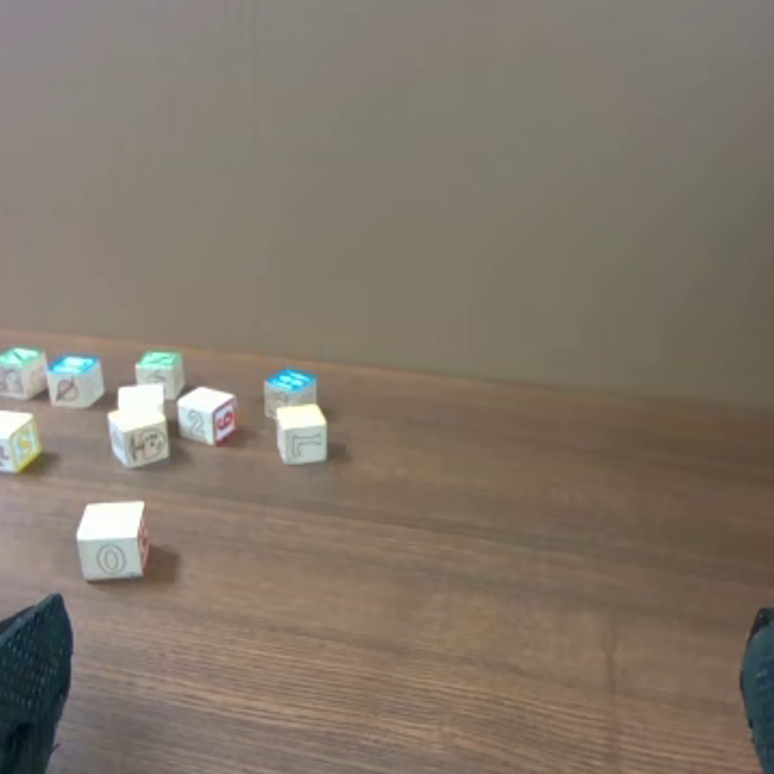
### Measured side to side, is the pale cube at [110, 536] larger than 0.02 m? Answer yes or no.
yes

### Need depth of the pale cube at [110, 536] from the camera. (Unit: metres) A rough figure will do. Number only.
0.36

